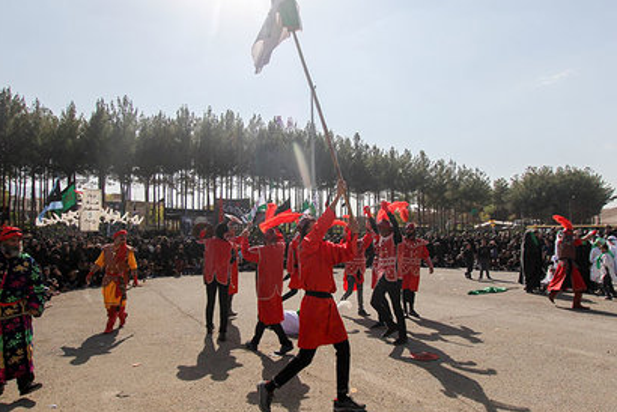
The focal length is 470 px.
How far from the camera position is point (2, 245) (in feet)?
17.2

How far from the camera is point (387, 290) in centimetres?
764

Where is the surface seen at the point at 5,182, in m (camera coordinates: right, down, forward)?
(-22.38, -1.73, 34.30)

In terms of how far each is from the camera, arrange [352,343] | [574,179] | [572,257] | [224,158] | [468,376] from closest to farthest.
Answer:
[468,376]
[352,343]
[572,257]
[224,158]
[574,179]

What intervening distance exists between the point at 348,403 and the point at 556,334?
5228mm

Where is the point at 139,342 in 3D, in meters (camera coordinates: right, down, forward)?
(-2.79, 2.24, 7.73)

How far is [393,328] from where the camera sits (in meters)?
7.97

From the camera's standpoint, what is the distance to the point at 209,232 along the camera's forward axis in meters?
8.96

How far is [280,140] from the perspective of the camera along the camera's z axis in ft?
137

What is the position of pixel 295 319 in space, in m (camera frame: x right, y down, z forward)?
(-0.22, 1.89, 7.84)

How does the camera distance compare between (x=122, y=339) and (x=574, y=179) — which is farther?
(x=574, y=179)

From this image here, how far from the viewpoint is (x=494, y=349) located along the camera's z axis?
7.09 m

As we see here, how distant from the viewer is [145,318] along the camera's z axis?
1000cm

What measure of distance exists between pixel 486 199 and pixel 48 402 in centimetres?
5542

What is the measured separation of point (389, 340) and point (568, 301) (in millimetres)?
7100

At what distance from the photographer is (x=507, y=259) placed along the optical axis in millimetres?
22153

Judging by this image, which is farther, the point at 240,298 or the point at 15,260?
the point at 240,298

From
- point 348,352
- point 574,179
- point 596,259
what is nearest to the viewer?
point 348,352

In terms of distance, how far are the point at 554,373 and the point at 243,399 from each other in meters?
3.80

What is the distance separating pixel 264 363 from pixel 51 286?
10844mm

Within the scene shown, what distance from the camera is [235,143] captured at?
39.2 metres

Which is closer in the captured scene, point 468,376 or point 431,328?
point 468,376

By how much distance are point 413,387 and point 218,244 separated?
391 cm
